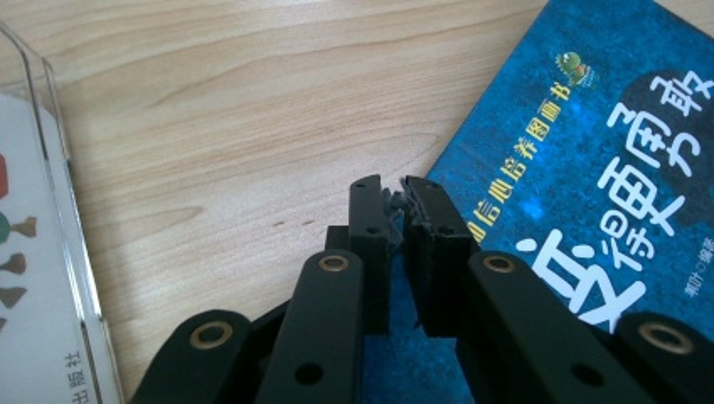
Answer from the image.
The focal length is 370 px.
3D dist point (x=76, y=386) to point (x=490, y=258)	120mm
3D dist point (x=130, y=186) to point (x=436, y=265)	121mm
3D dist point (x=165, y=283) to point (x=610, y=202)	166mm
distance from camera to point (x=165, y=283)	131mm
